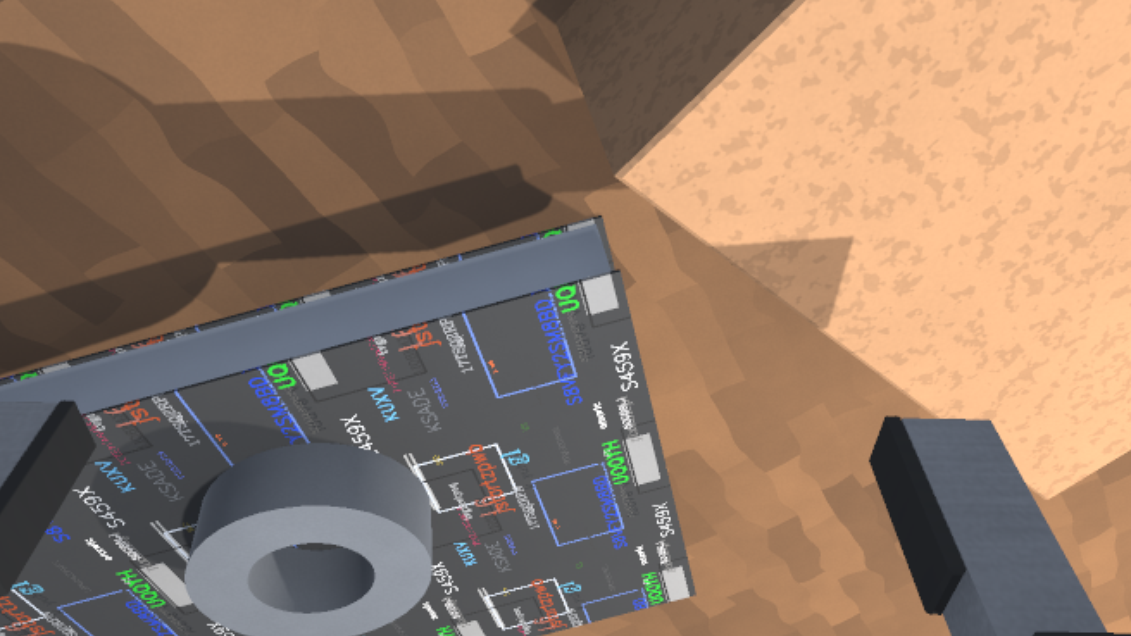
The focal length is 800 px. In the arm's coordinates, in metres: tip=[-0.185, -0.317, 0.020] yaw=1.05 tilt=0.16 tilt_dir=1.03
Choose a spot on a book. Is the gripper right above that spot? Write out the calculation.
Book: pixel (366, 367)
Spot straight below the gripper: (453, 109)
Error right in the image ≈ -0.025 m
Error up in the image ≈ -0.056 m
Image right, in the arm's axes = (cos(yaw), sin(yaw)) = (cos(1.05), sin(1.05)) = (0.498, 0.867)
Image up, in the arm's axes = (-sin(yaw), cos(yaw)) = (-0.867, 0.498)
Move = error right × image right + error up × image up = -0.025 × (0.498, 0.867) + (-0.056) × (-0.867, 0.498) = (0.036, -0.050) m
New position = tip + move = (-0.185, -0.317) + (0.036, -0.050) = (-0.149, -0.367) m
Length of the move = √(0.036² + (-0.050)²) = 0.062 m
Lined up (within 0.02 m)? 0.062 ≥ 0.02, so no
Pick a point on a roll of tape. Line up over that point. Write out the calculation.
Roll of tape: pixel (300, 511)
Spot straight below the gripper: (453, 109)
Error right in the image ≈ -0.044 m
Error up in the image ≈ -0.083 m
Image right, in the arm's axes = (cos(yaw), sin(yaw)) = (cos(1.05), sin(1.05)) = (0.498, 0.867)
Image up, in the arm's axes = (-sin(yaw), cos(yaw)) = (-0.867, 0.498)
Move = error right × image right + error up × image up = -0.044 × (0.498, 0.867) + (-0.083) × (-0.867, 0.498) = (0.050, -0.079) m
New position = tip + move = (-0.185, -0.317) + (0.050, -0.079) = (-0.135, -0.396) m
Length of the move = √(0.050² + (-0.079)²) = 0.093 m
Lined up before moving (within 0.02 m)? 0.093 ≥ 0.02, so no
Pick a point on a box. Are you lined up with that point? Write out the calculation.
Box: pixel (976, 104)
Spot straight below the gripper: (453, 109)
Error right in the image ≈ 0.080 m
Error up in the image ≈ 0.029 m
Image right, in the arm's axes = (cos(yaw), sin(yaw)) = (cos(1.05), sin(1.05)) = (0.498, 0.867)
Image up, in the arm's axes = (-sin(yaw), cos(yaw)) = (-0.867, 0.498)
Move = error right × image right + error up × image up = 0.080 × (0.498, 0.867) + 0.029 × (-0.867, 0.498) = (0.015, 0.084) m
New position = tip + move = (-0.185, -0.317) + (0.015, 0.084) = (-0.170, -0.233) m
Length of the move = √(0.015² + 0.084²) = 0.085 m
Lined up (within 0.02 m)? 0.085 ≥ 0.02, so no
